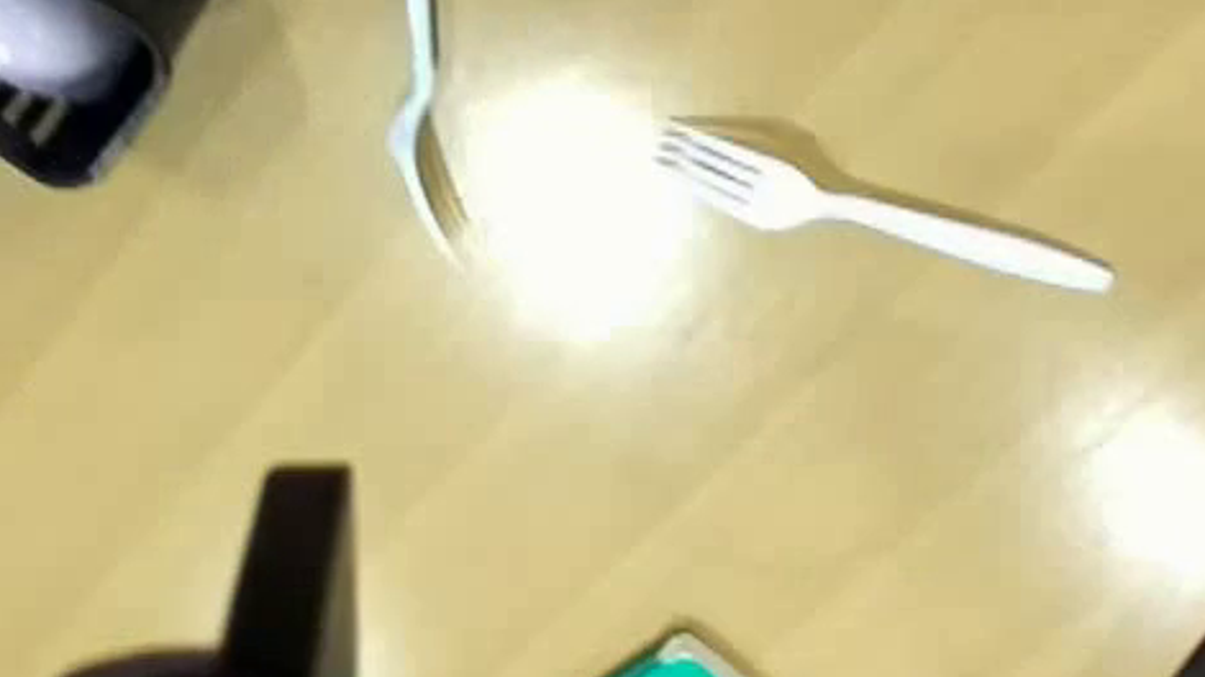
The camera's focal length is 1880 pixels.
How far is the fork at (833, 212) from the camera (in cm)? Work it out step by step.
Actual size ≈ 15.2 cm
Endpoints: (654, 154), (1071, 289)
Apparent size = sqrt((1071 - 654)^2 + (289 - 154)^2) = 438 px
Distance = focal length * actual size / apparent size = 1880 * 15.2 / 438 = 65.2 cm
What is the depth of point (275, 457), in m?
0.726
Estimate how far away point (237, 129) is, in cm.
65.6
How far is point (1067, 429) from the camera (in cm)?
67.9
